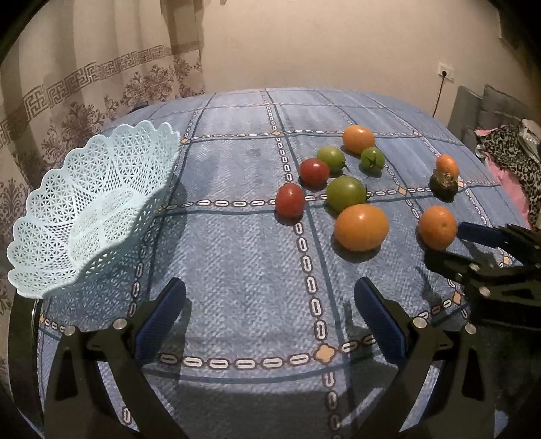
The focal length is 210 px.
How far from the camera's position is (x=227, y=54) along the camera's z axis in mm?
805

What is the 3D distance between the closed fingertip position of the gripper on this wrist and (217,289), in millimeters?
36

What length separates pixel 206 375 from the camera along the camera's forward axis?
0.310ft

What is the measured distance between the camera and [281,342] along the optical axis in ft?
0.363

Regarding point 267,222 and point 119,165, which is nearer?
point 267,222

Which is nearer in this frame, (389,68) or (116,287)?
(116,287)

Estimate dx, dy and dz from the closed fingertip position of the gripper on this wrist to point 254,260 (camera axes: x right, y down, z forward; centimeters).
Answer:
(-1.0, -0.7, 1.7)

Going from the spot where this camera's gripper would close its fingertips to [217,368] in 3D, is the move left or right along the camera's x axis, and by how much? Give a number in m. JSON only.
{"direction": "left", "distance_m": 0.030}

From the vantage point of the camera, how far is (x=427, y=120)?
337mm

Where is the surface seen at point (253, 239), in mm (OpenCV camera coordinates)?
(-11, 14, 159)

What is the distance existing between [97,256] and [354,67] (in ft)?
4.236

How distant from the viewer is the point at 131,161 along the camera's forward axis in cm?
20.0

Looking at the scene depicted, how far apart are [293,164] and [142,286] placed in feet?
0.621

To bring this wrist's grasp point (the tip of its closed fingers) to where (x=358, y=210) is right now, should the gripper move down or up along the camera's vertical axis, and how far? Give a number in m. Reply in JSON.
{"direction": "up", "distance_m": 0.042}

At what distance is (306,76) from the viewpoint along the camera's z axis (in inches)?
35.92

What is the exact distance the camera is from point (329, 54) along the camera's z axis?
80.4 centimetres

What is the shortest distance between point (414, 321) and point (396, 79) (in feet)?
4.561

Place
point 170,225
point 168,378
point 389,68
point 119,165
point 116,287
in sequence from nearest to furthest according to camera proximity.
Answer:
1. point 168,378
2. point 116,287
3. point 170,225
4. point 119,165
5. point 389,68

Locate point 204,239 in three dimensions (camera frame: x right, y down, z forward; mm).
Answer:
(-49, 14, 157)

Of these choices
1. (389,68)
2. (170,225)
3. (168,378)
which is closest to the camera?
(168,378)

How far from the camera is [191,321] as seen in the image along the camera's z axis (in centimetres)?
11.6

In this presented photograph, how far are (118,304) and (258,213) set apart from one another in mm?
138

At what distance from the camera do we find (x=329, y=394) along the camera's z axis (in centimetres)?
8.6

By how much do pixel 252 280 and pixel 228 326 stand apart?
1.42 inches

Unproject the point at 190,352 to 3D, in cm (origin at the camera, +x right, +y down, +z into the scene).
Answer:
(-4.7, 8.0, 10.3)

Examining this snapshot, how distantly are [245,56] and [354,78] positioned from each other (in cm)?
61.3

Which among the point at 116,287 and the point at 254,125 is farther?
the point at 254,125
